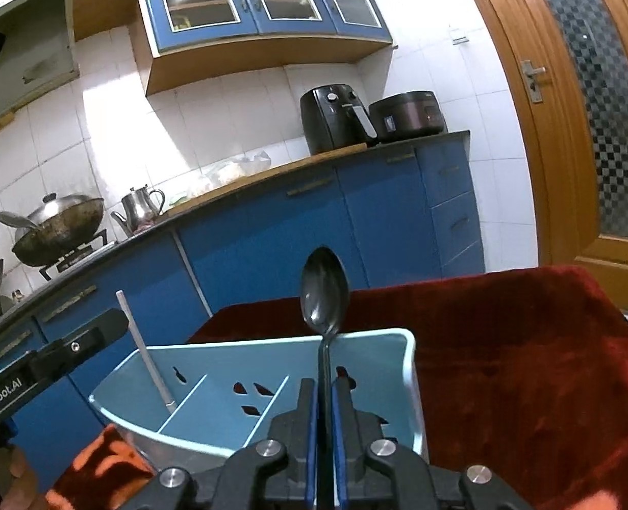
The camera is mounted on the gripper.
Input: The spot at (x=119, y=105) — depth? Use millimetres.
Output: 943 millimetres.
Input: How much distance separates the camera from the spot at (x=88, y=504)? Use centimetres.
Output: 16.7 centimetres.
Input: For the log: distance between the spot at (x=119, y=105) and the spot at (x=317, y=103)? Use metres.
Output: 0.762 metres.
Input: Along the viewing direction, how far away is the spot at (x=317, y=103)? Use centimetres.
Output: 107.8 centimetres.
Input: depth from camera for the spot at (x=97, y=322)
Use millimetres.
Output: 145 millimetres.
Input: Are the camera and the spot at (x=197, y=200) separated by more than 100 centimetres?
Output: Nope.
